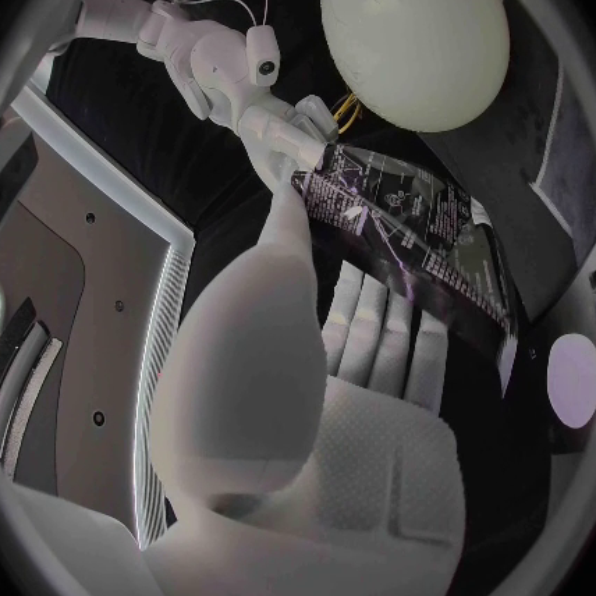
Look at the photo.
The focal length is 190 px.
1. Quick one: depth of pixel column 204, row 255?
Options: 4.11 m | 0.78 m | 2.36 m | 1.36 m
1.36 m
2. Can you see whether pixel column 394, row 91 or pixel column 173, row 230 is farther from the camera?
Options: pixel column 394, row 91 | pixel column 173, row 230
pixel column 173, row 230
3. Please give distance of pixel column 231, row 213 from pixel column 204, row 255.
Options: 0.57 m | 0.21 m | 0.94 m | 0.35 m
0.35 m
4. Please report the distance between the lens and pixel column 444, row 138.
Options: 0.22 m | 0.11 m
0.22 m
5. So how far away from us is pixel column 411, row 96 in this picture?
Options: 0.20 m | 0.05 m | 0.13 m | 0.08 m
0.08 m
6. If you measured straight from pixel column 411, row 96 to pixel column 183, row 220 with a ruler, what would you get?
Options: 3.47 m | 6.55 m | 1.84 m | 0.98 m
1.84 m
